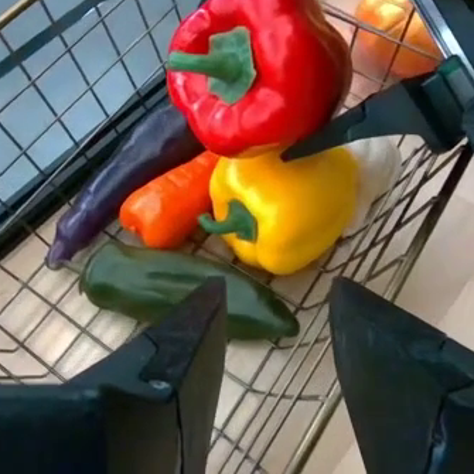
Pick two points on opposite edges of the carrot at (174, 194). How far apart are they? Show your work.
Real size ~ 3.6 cm
Edges: (153, 178), (199, 214)
Size in the image = sqrt((199 - 153)**2 + (214 - 178)**2) = 58 px
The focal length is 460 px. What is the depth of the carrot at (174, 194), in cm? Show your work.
Depth = focal length * real size / size in the image = 460 * 3.6 / 58 = 28.6 cm
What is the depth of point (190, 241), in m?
0.298
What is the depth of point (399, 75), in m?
0.344
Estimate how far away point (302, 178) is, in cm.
23.7
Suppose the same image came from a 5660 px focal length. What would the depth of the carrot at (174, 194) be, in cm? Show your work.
Depth = focal length * real size / size in the image = 5660 * 3.6 / 58 = 351.3 cm
